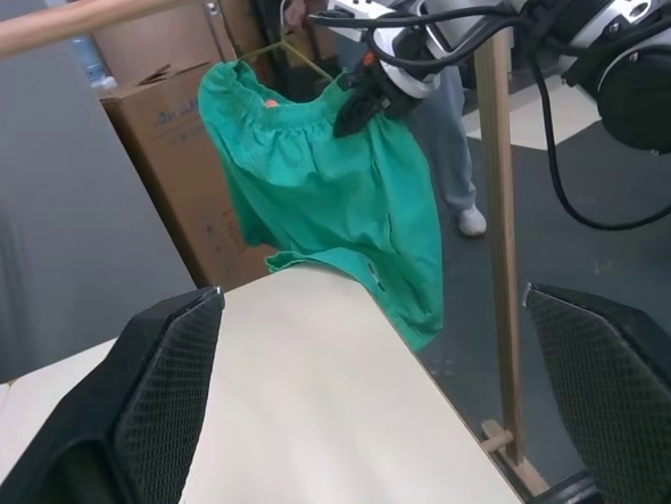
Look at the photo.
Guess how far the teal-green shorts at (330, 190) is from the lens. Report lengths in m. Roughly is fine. The range from the camera to the teal-green shorts at (330, 190) is 0.49 m.
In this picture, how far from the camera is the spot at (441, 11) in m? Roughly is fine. The spot at (441, 11) has a depth from the camera of 0.34 m.
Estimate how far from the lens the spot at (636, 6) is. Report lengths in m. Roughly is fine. Along the camera's viewing axis, the spot at (636, 6) is 0.27 m out.
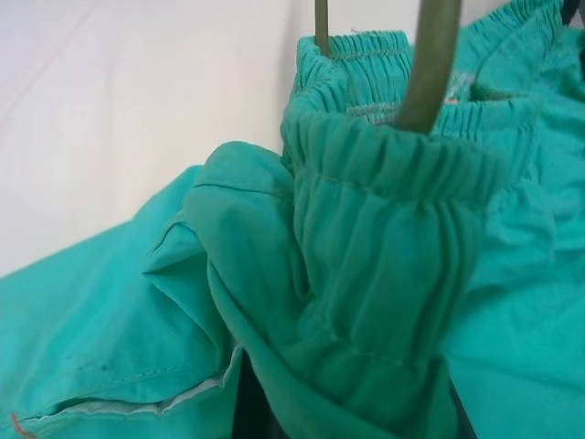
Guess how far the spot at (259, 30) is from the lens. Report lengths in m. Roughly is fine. The range from the camera to the spot at (259, 30) is 0.26 m.
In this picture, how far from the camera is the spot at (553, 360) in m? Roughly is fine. The spot at (553, 360) has a depth from the camera of 0.11 m.
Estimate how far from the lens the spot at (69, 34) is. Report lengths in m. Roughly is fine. Along the camera's viewing axis, the spot at (69, 34) is 0.29 m out.
